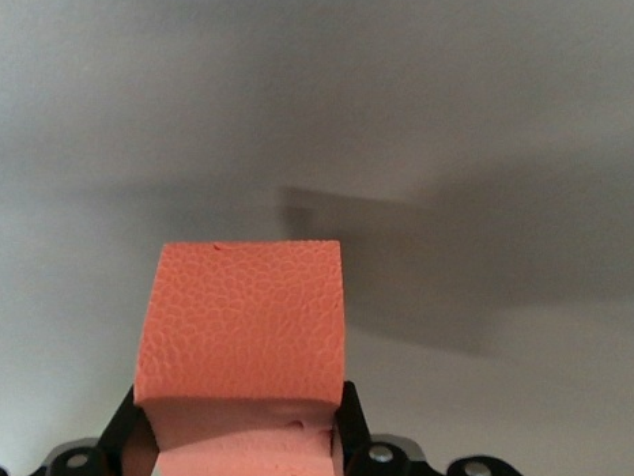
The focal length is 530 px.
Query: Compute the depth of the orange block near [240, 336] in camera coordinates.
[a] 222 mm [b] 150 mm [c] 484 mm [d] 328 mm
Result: [b]
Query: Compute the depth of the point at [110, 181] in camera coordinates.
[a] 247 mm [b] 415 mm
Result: [a]
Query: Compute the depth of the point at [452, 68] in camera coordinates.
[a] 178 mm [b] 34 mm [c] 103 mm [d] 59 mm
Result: [a]
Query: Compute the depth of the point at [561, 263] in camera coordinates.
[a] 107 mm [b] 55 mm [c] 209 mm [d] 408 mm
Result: [c]
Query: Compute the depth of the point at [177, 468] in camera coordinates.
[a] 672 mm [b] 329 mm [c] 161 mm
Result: [c]
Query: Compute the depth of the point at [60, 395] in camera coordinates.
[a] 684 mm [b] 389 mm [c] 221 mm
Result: [b]
